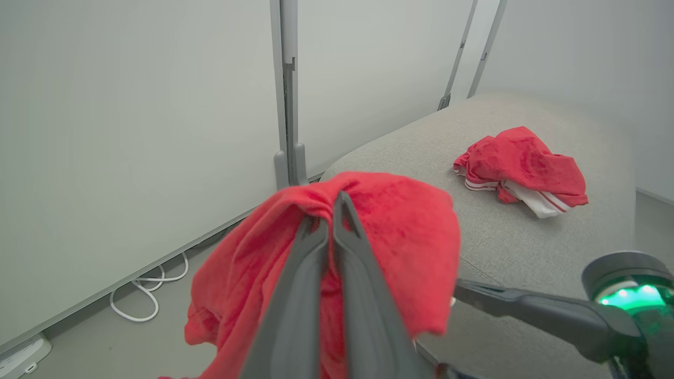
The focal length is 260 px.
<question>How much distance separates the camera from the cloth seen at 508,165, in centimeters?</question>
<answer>roughly 41.7 centimeters</answer>
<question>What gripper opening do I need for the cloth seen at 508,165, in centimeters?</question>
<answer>roughly 11.3 centimeters</answer>
